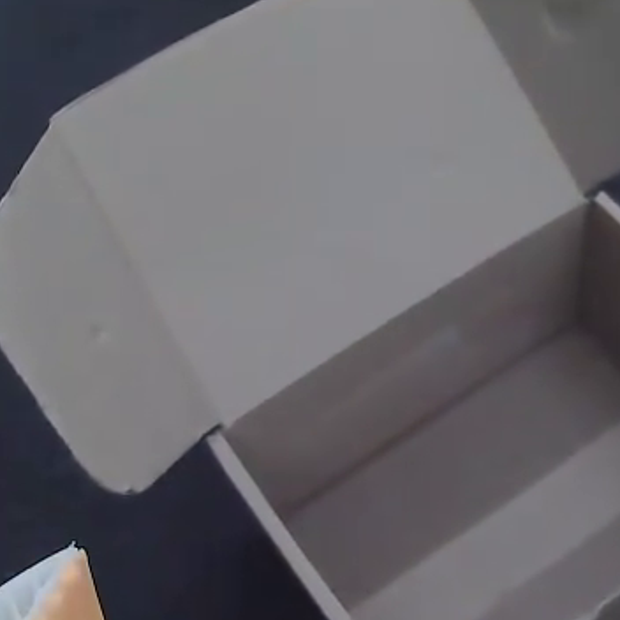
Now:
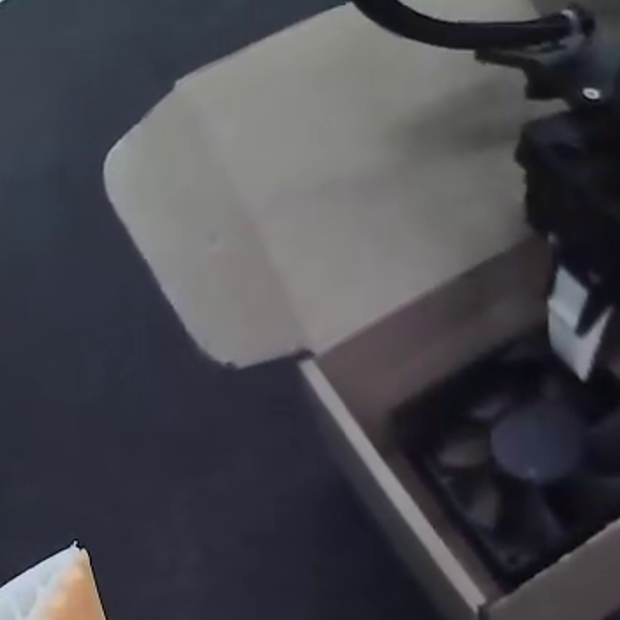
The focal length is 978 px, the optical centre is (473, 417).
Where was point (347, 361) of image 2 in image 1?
[263, 427]
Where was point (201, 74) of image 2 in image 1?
[80, 108]
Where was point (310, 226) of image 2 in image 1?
[211, 280]
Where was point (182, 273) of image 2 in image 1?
[64, 388]
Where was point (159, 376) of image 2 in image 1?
hidden
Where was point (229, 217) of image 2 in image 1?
[118, 284]
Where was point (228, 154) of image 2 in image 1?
[114, 201]
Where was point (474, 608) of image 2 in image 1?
out of view
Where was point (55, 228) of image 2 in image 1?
out of view
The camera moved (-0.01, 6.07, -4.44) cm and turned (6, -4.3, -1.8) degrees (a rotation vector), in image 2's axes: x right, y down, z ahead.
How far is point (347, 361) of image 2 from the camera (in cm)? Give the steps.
Match in image 1: (263, 427)
Lens distortion: small
With the camera's turn undone = (263, 427) rotated by (-6, 4.3, 1.8) degrees = (336, 524)
Parallax in y = 524 - 361 = 163 px
Pixels from centre = 524 - 417 = 107 px
Depth = (focal length * move down - pixels from centre * move ahead) / parallax = (978 * 6.07 - 107 * (-4.44)) / 163 = (5936.46 - (-475.08)) / 163 = 6411.54 / 163 = 39.3 cm
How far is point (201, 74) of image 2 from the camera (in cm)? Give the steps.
Match in image 1: (80, 108)
Lens distortion: too large to triangulate
Estimated depth ~ 36.2 cm
